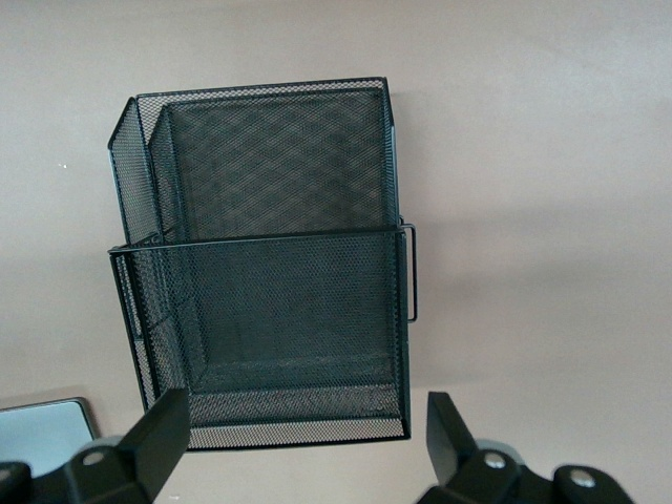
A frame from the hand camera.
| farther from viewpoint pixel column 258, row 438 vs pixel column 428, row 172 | pixel column 428, row 172 |
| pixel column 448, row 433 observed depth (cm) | 11.9 |
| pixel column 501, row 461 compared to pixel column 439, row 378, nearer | pixel column 501, row 461 |
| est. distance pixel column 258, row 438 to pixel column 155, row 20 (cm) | 44.6 |
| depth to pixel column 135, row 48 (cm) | 44.0 |
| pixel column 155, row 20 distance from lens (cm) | 43.3 |
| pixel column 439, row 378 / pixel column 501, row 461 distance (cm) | 44.9 |
